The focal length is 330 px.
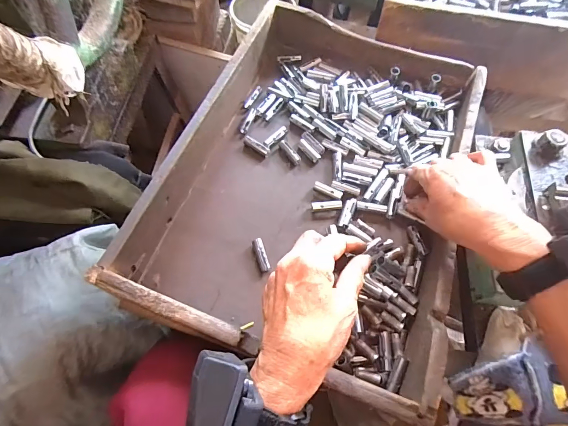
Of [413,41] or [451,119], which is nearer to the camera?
[451,119]

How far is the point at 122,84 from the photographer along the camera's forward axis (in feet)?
1.831

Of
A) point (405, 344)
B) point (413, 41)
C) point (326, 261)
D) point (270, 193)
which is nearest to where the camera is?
point (326, 261)

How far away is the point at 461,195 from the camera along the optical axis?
293 millimetres

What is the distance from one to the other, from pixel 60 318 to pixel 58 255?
7.1cm

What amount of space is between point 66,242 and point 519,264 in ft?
1.499

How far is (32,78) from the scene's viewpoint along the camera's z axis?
31.5 cm

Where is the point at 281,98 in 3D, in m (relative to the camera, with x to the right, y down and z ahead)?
(-0.003, -0.163, 0.474)

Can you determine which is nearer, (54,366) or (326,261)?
(326,261)

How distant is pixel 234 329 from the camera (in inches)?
11.21

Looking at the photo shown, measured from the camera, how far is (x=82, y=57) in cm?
38.3

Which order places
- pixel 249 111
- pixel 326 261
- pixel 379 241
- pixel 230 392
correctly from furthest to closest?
pixel 249 111, pixel 379 241, pixel 326 261, pixel 230 392

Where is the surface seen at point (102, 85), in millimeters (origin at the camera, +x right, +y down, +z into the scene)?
(-271, -190, 506)

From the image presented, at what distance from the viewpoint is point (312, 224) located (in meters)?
0.406

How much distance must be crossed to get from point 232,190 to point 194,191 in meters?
0.046

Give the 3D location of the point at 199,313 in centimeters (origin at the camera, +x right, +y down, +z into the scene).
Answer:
(-7.4, 8.8, 29.0)

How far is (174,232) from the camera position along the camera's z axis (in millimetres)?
394

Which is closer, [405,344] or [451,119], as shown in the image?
[405,344]

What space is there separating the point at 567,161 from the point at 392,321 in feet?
0.952

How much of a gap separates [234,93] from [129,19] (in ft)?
1.082

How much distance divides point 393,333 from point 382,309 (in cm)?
2.6

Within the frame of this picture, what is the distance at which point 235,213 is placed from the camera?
40.8cm

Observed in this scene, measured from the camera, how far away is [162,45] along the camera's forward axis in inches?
28.27
